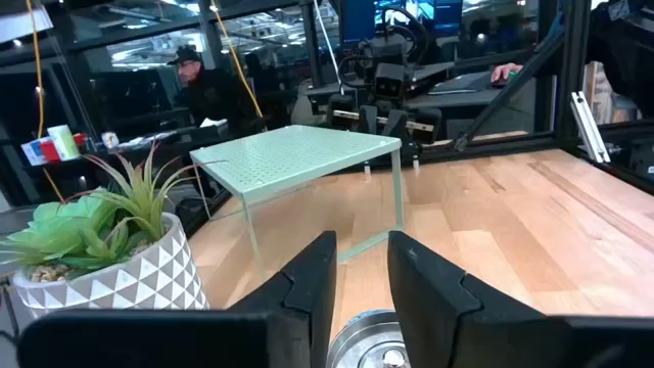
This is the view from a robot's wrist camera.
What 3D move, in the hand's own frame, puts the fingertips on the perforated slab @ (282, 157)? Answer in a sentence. The hand-frame displacement from the fingertips to the perforated slab @ (282, 157) is 7.5 cm left, 5.9 cm down and 33.8 cm forward.
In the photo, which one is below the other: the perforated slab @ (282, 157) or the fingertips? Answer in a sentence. The fingertips appear below the perforated slab @ (282, 157) in the photo.
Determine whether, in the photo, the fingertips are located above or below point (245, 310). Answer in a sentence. In the photo, the fingertips are above point (245, 310).
